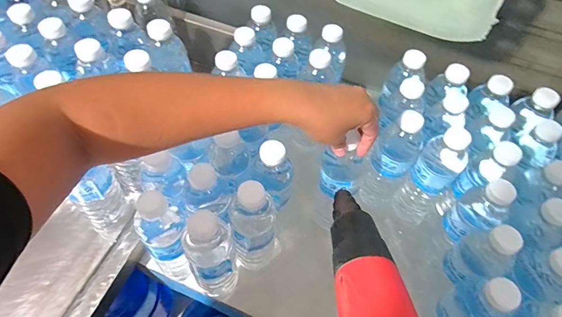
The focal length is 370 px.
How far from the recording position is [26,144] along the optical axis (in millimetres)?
266

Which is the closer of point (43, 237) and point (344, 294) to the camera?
point (344, 294)

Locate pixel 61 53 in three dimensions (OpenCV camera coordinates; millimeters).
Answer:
(-336, -160, 573)

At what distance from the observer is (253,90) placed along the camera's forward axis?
34.2 cm

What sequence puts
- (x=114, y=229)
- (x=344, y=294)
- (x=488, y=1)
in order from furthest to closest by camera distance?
(x=114, y=229) > (x=488, y=1) > (x=344, y=294)

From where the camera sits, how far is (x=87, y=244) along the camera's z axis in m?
0.56

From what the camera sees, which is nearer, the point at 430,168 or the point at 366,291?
the point at 366,291

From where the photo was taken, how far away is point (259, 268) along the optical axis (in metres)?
0.58

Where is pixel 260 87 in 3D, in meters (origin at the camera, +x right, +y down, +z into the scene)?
(-0.019, -0.067, 0.351)

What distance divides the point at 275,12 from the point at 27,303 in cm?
58.5

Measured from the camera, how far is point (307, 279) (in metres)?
0.60

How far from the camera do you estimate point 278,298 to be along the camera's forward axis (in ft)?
1.88

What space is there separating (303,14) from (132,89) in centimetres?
40.0

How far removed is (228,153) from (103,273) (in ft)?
0.82

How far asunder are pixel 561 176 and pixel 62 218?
2.325 feet

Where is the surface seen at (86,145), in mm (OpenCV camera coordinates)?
(-153, -10, 294)

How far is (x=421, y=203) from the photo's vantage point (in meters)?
0.61

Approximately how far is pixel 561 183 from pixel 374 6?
352mm

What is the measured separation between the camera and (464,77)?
552mm

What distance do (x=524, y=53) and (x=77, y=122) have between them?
0.84m

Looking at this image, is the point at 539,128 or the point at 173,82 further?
the point at 539,128

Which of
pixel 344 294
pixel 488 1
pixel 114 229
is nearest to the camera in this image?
pixel 344 294

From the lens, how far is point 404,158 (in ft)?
1.79
